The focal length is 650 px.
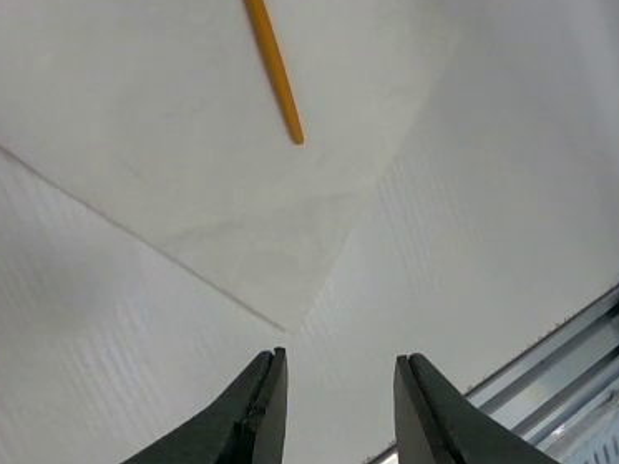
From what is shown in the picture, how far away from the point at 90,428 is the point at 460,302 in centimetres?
22.0

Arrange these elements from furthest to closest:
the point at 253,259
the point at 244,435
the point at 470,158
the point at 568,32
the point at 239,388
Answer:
the point at 568,32 → the point at 470,158 → the point at 253,259 → the point at 239,388 → the point at 244,435

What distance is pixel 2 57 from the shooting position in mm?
277

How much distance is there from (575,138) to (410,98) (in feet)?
0.453

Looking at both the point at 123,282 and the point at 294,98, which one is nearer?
the point at 123,282

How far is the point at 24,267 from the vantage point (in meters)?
0.282

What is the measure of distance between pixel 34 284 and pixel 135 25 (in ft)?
0.398

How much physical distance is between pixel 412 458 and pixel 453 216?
291 mm

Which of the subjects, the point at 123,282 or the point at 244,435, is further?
the point at 123,282

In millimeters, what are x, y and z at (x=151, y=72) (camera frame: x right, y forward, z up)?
(-70, 304, 71)

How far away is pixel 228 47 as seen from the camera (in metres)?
0.320

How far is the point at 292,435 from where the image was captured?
34.3 centimetres

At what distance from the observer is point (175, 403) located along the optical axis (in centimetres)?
31.4

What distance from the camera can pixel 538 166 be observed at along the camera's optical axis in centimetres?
41.9

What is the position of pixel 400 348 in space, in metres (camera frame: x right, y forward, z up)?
(0.053, 0.374, -0.068)

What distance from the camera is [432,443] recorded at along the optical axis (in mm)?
89

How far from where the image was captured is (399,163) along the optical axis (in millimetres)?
368

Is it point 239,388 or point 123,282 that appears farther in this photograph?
point 123,282

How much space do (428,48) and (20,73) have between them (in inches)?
8.36

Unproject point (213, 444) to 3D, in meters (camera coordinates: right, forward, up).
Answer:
(-0.013, 0.088, -0.029)

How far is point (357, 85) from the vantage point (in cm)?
35.4

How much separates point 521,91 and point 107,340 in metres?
0.286

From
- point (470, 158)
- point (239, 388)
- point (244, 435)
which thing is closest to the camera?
point (244, 435)
